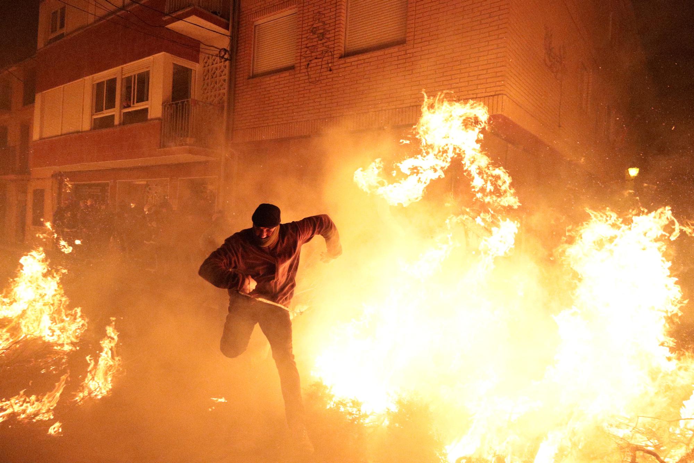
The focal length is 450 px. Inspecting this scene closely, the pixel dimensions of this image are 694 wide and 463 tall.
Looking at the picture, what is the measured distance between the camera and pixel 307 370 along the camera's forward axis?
5242mm

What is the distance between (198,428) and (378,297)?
280cm

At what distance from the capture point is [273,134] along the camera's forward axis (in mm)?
9727

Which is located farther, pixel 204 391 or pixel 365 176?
pixel 365 176

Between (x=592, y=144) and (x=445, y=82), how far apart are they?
7.90 metres

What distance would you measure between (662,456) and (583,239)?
2.29 m

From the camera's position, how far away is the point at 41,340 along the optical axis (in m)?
5.60

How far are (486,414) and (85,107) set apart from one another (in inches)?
632

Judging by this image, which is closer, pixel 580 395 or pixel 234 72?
pixel 580 395

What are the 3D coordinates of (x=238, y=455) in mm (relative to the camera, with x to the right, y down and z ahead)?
(-849, 1744, 3543)

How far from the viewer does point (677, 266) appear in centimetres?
913

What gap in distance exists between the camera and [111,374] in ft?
15.9

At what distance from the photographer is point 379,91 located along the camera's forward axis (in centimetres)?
809

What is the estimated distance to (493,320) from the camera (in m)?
5.15

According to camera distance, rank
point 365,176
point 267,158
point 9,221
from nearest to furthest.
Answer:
point 365,176 < point 267,158 < point 9,221

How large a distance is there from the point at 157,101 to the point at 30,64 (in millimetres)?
14072

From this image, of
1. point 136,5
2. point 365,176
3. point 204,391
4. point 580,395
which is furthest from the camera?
point 136,5

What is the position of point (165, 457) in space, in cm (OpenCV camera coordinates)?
(-139, 174, 349)

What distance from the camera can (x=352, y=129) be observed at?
844 centimetres

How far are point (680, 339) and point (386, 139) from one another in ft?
17.4

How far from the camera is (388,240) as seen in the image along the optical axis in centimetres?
700

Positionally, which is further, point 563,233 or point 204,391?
point 563,233

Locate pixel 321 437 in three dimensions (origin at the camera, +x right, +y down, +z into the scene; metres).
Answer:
(-0.21, 1.74, 3.85)
